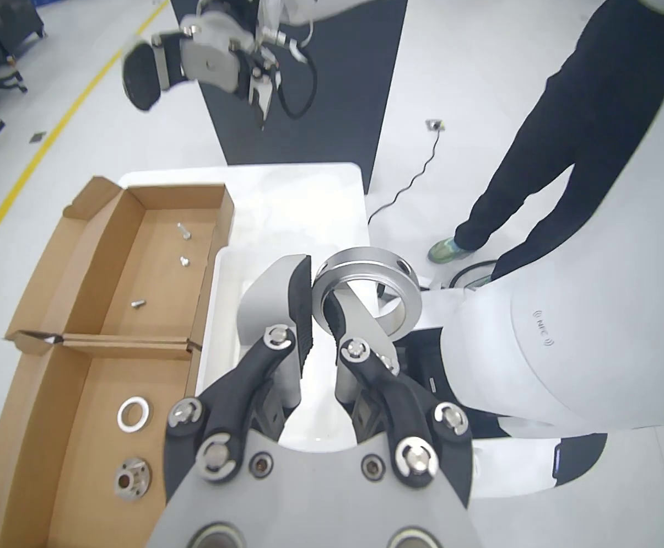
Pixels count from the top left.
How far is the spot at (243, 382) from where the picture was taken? 0.075 m
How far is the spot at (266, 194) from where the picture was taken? 0.595 m
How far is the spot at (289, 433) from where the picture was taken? 0.375 m
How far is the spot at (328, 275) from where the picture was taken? 0.120 m
